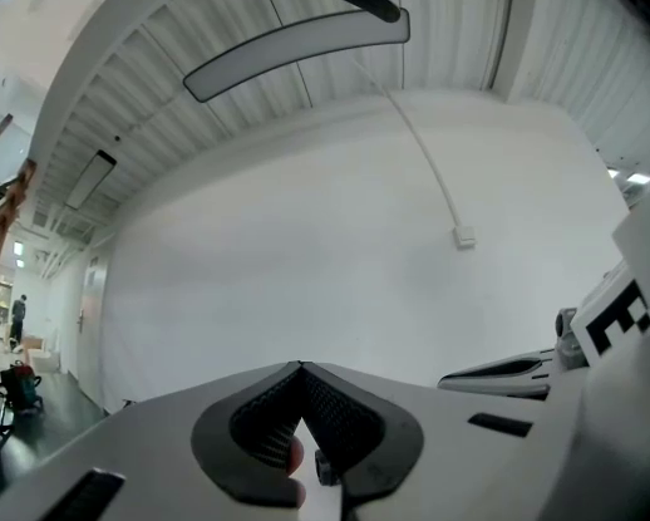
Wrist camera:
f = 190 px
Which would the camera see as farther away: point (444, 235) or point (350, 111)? point (350, 111)
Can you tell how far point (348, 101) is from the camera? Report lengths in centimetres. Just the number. 119.6
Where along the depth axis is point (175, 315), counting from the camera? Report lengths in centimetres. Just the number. 94.3
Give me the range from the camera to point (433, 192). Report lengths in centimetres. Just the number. 85.3
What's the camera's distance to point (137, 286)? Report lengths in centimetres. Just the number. 111.4
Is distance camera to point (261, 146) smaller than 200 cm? Yes
